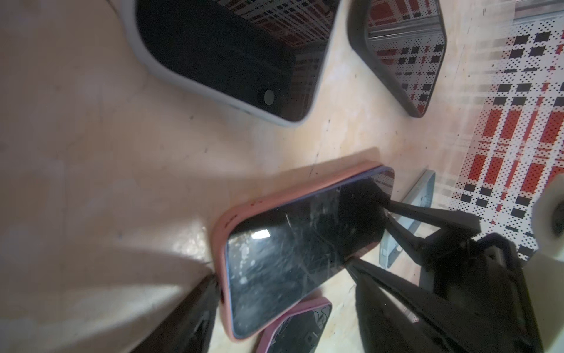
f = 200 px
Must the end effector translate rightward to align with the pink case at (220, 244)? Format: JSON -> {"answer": false}
